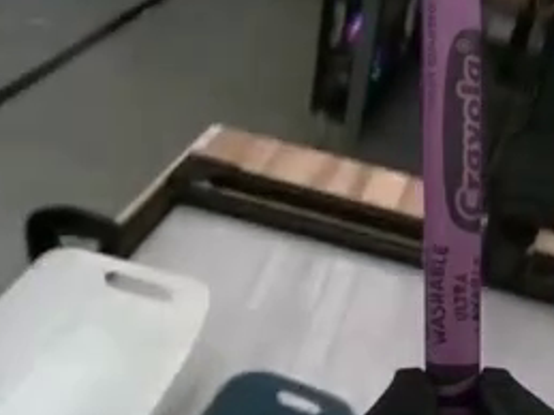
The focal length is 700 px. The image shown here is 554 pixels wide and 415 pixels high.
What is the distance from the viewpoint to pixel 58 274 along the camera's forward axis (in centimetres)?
56.1

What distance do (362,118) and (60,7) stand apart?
158.9 centimetres

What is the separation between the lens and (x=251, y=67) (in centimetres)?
311.0

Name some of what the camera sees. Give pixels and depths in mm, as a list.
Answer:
- purple wax crayon (452,214): 91 mm

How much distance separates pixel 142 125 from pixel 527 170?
2.072 meters

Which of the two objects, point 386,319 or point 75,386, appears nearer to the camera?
point 75,386

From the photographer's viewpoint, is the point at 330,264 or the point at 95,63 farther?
the point at 95,63

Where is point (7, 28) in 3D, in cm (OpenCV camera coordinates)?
(-105.8, -70.4, 308.0)

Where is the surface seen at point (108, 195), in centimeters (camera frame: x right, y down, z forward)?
(-49.3, -2.8, 220.0)

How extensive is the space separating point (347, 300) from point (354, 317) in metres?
0.025

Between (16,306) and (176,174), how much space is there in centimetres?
31.4

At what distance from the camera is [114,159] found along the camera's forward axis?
2365mm

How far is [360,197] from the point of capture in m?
0.833

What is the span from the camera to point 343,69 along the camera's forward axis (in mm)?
2713

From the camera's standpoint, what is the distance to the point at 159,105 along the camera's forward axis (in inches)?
106.84

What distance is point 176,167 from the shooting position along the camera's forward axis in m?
0.821

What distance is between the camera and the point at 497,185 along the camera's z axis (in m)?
0.647

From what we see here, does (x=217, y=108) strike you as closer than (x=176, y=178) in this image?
No
